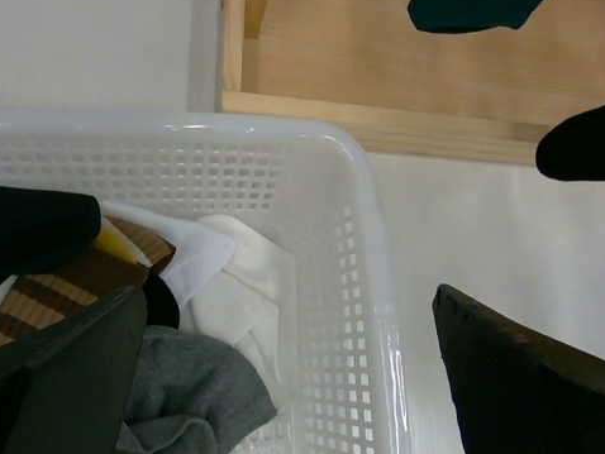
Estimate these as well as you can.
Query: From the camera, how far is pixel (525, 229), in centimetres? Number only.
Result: 44.9
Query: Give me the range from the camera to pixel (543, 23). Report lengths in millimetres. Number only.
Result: 507
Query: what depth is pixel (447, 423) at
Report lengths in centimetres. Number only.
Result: 38.8
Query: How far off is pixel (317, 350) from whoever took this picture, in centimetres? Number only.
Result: 33.7
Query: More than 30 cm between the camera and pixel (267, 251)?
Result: yes
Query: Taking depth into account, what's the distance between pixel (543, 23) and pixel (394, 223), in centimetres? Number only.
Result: 27.6
